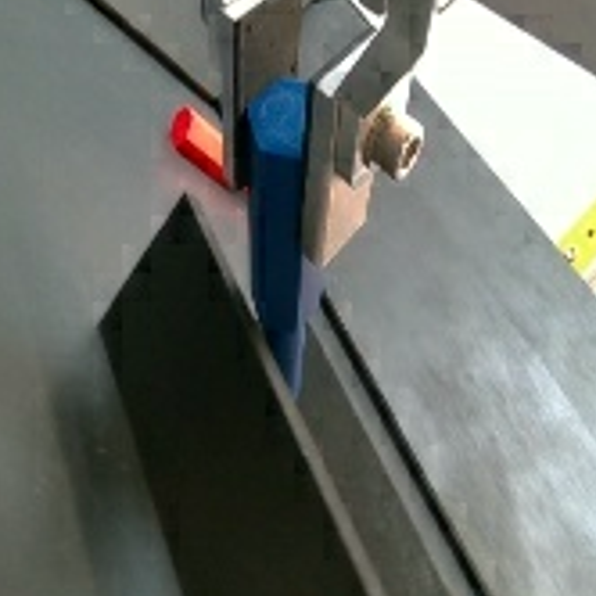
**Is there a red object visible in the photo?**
Yes, a red object is visible.

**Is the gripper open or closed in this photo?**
The gripper is closed on a blue object.

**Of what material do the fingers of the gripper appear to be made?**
Metal

**Do you think the spot at pixel (296, 547) or the spot at pixel (48, 249) is closer to the camera?**
the spot at pixel (296, 547)

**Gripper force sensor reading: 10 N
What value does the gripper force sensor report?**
The gripper force sensor reports 10 N.

**What's the length of the vector from the spot at pixel (296, 547) to the spot at pixel (213, 497)? No need to be exact.**
about 1 in

**Depth of the dark fixture @ (256, 525) from the viewer? No need to be exact.**
about 6 in

**Relative to the camera, is the spot at pixel (113, 464) nearer than the spot at pixel (87, 260)?**
yes

